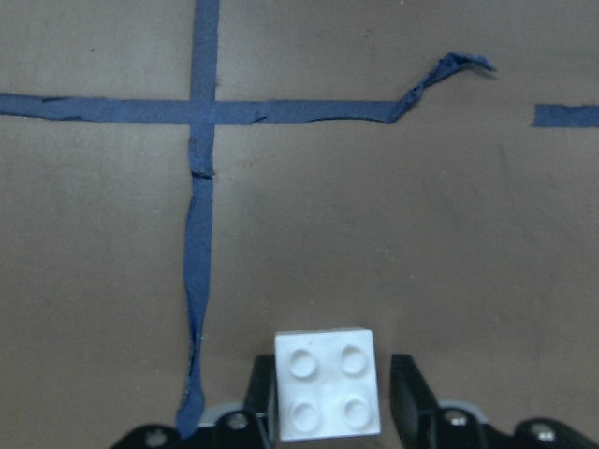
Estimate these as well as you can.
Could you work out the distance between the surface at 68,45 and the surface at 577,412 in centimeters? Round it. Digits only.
24
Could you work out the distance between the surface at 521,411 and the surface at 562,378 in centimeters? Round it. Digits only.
2
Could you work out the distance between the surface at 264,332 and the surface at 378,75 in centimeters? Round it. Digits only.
11
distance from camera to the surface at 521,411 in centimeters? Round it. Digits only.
16
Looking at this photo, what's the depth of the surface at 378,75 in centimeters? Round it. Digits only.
18
